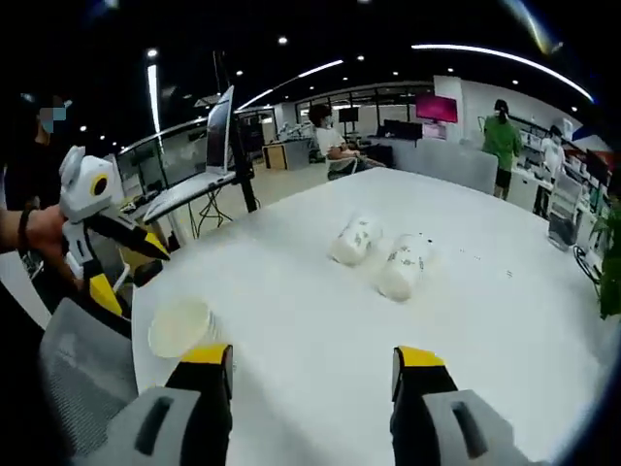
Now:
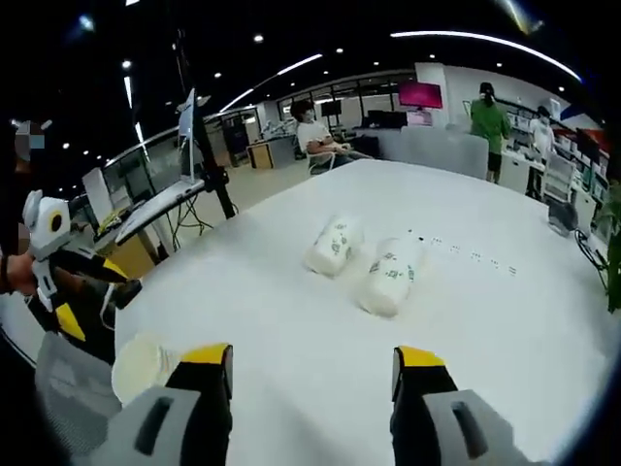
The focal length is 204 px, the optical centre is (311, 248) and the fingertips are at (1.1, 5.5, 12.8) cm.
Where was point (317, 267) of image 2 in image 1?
[340, 257]
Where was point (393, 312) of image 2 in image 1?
[406, 295]
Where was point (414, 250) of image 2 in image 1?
[424, 249]
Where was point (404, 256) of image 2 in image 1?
[416, 250]
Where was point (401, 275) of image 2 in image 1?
[414, 264]
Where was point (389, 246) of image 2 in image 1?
[404, 240]
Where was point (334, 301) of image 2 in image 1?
[354, 287]
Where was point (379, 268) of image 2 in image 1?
[396, 257]
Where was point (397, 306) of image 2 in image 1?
[410, 289]
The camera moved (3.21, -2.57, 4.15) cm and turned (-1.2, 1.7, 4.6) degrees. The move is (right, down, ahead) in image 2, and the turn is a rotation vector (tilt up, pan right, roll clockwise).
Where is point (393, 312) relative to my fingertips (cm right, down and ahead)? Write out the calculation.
Same point in image 1: (406, 295)
Lens distortion: small
With the camera's turn undone = (406, 295) rotated by (1.2, -1.7, -4.6) degrees = (402, 283)
Parallax in y = 283 - 312 = -29 px
Pixels from centre = 283 - 248 = 35 px
Depth = (focal length * move down - pixels from centre * move ahead) / parallax = (204 * (-2.57) - 35 * 4.15) / (-29) = (-524.28 - 145.25) / (-29) = -669.53 / (-29) = 23.1 cm
Right of the camera ≈ 10.2 cm
Down from the camera ≈ 7.9 cm
From the fingertips = (right, down, depth) - fingertips = (10.2, 7.9, 23.1) - (1.1, 5.5, 12.8) = (9.1, 2.4, 10.3) cm
Would the fingertips close on that exact spot? no
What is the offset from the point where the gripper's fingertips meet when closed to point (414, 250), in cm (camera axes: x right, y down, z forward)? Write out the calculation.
Same point in image 1: (424, 249)
Lens distortion: too large to triangulate
Depth ≈ 24.8 cm
Right of the camera ≈ 13.8 cm
Down from the camera ≈ 0.3 cm
From the fingertips = (right, down, depth) - fingertips = (13.8, 0.3, 24.8) - (1.1, 5.5, 12.8) = (12.7, -5.2, 12.0) cm
Would the fingertips close on that exact spot? no
